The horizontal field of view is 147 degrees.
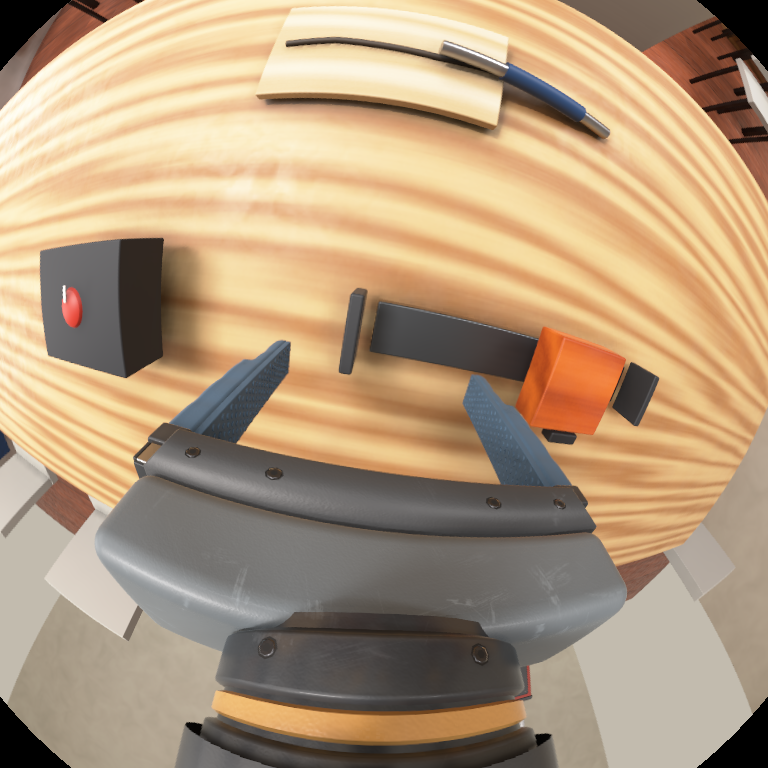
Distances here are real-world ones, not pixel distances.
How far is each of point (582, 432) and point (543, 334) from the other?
3.67 inches

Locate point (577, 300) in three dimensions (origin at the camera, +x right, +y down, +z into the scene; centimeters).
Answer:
(20.1, -8.7, 25.7)

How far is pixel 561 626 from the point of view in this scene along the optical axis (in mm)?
41

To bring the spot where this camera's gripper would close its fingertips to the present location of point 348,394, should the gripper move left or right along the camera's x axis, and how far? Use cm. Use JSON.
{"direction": "left", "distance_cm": 3.3}

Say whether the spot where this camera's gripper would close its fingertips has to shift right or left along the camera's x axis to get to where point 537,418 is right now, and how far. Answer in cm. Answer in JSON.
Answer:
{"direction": "right", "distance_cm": 12.2}

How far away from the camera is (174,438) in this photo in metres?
0.07

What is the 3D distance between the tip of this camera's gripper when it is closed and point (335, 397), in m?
0.10

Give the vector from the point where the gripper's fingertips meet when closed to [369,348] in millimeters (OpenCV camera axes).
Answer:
(-9, -23, 45)

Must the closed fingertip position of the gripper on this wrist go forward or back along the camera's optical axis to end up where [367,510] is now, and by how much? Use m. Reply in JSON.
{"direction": "back", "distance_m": 0.143}

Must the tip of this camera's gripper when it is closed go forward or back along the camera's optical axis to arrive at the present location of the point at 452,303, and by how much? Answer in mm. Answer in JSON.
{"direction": "forward", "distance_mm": 54}

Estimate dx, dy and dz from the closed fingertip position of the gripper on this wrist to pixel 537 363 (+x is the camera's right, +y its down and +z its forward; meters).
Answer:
(0.126, -0.009, 0.009)

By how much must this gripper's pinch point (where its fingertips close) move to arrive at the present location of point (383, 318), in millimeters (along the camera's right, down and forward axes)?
(3, -46, 33)

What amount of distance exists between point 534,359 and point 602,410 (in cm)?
7.9

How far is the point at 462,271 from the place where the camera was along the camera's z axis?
0.820 feet

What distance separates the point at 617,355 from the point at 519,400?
0.10 m

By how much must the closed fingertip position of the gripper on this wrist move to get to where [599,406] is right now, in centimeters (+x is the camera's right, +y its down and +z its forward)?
(18.6, 2.7, -0.1)

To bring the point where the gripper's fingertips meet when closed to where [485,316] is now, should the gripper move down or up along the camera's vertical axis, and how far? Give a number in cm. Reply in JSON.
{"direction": "up", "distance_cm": 5.6}

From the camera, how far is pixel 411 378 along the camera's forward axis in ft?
0.96

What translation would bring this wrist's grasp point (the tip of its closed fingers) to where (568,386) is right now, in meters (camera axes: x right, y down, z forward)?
(0.145, 0.010, -0.009)

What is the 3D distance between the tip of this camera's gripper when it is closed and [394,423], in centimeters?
11.6
